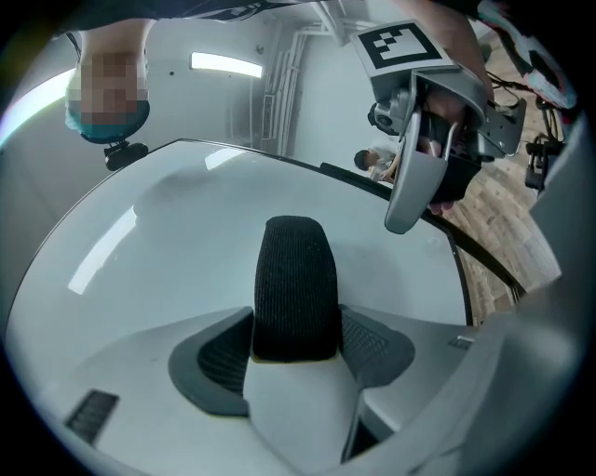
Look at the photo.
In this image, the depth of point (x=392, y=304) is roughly 11.9 cm.
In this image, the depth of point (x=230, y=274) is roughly 11.8 cm.
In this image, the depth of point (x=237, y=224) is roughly 15.6 cm.
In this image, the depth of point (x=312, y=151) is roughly 307.0 cm.
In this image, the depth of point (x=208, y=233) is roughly 14.1 cm.
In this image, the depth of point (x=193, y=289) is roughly 10.2 cm.
